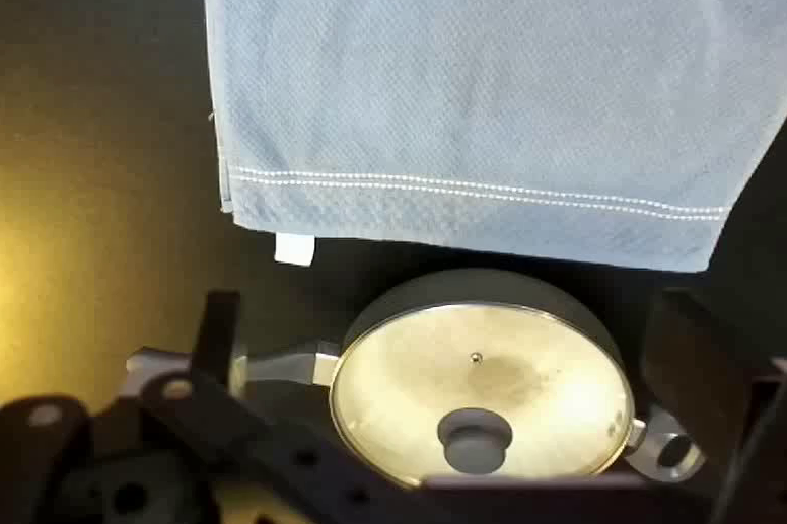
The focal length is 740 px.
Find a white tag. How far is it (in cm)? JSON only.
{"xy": [293, 247], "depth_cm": 68.5}
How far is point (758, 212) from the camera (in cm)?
58.8
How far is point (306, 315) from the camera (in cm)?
73.4
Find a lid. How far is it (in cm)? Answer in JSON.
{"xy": [492, 359], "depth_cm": 62.1}
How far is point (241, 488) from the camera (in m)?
0.091
